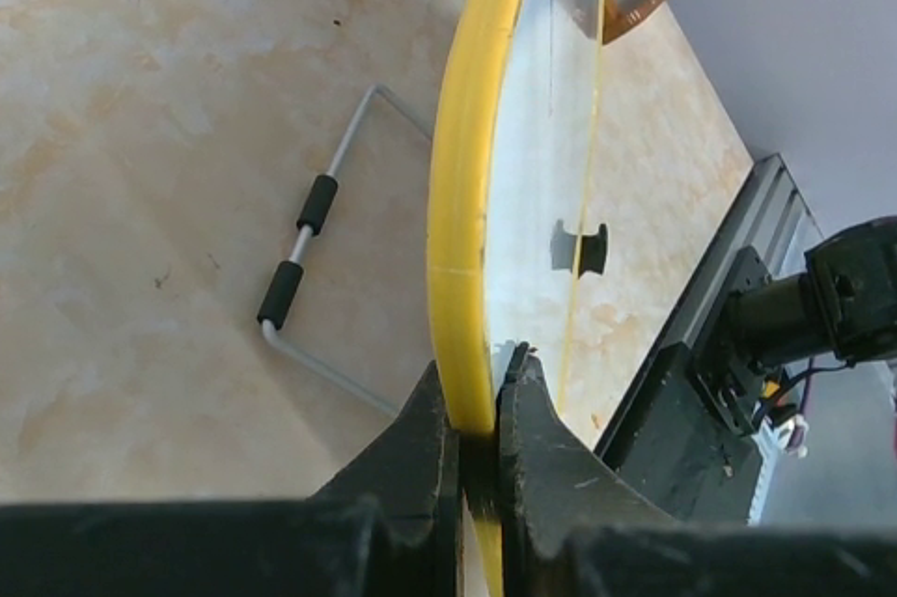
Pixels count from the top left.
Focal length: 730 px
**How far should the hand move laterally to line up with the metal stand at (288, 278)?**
0.076 m to the left or so.

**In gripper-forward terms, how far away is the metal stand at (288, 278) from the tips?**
Looks like 0.102 m.

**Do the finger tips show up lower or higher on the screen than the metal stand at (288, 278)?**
The finger tips are lower in the camera image.

